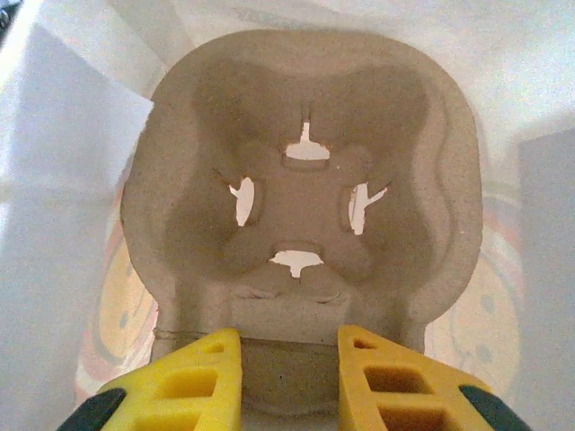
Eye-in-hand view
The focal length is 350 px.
How wide does the hand have to open to take the cup carrier? Use cm. Roughly is fine.
9 centimetres
How far does the cup carrier lie from the point of view of this shot? Use cm. Roughly is fine.
15 centimetres
